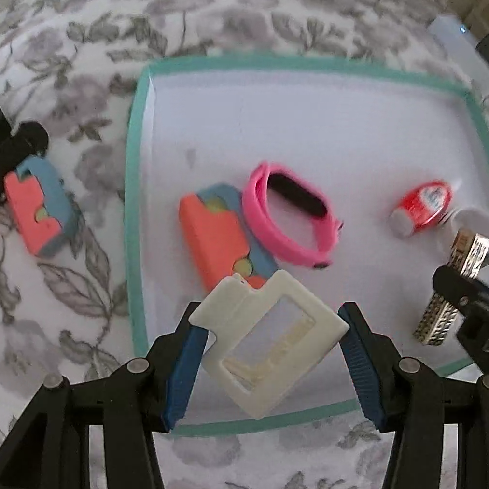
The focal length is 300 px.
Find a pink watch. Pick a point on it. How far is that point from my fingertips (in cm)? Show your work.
Where the fingertips would meet: at (269, 310), depth ≈ 13.1 cm
Pink watch: at (272, 177), depth ≈ 16.6 cm
Forward = object depth - fingertip depth = 16.6 - 13.1 = 3.5 cm
Right of the fingertips ≈ 0.2 cm
Down from the fingertips ≈ -6.6 cm
Distance = √(forward² + right² + down²) = √(3.5² + 0.2² + (-6.6)²) = 7.5 cm
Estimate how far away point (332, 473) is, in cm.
15.1
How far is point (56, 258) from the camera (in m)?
0.16
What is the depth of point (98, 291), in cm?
15.9
